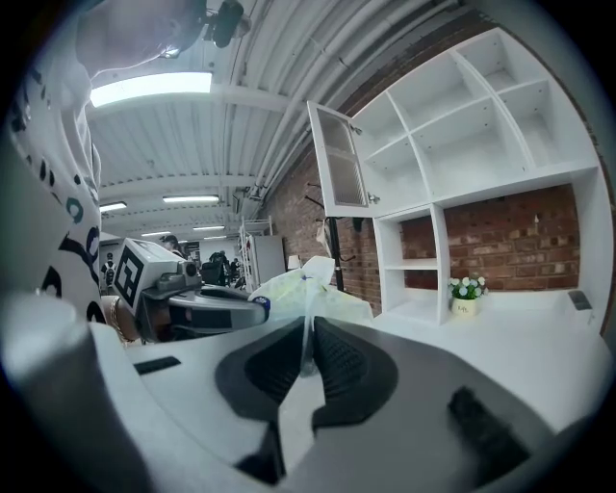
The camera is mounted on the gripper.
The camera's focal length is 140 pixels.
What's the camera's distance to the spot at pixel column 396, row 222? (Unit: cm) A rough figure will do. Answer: around 79 centimeters
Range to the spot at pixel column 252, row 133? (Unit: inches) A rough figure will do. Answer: around 70 inches
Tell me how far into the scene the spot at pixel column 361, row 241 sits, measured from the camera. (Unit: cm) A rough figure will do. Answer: around 117 centimeters
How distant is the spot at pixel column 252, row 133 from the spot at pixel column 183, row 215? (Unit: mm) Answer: around 3207 millimeters
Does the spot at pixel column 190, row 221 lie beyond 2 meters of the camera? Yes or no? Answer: yes
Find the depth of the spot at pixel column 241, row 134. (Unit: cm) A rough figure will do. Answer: around 174 centimeters
